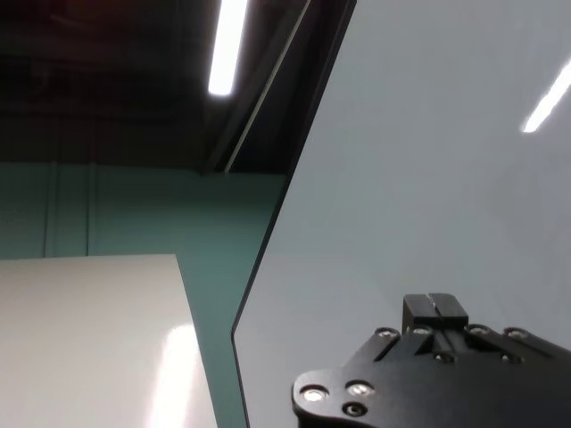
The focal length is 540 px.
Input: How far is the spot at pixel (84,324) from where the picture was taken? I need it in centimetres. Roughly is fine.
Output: 152
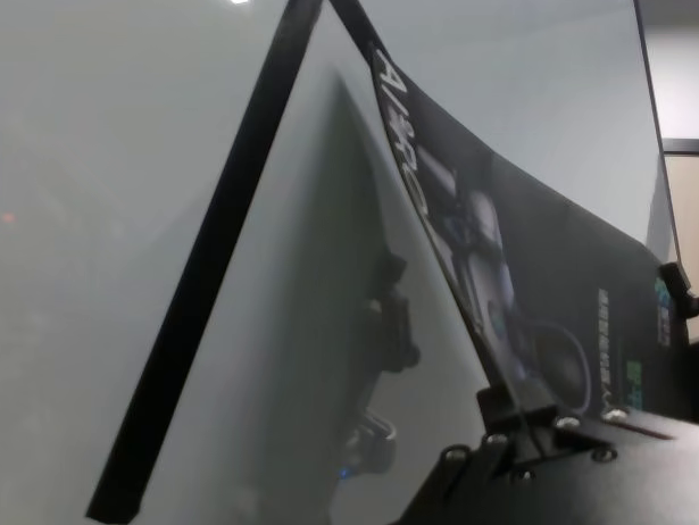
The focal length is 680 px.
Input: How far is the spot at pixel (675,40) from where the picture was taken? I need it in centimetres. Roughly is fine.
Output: 211
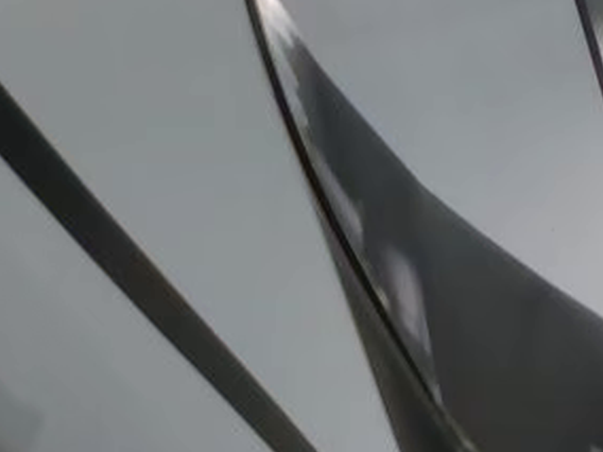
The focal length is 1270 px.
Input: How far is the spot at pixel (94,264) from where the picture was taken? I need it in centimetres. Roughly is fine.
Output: 35
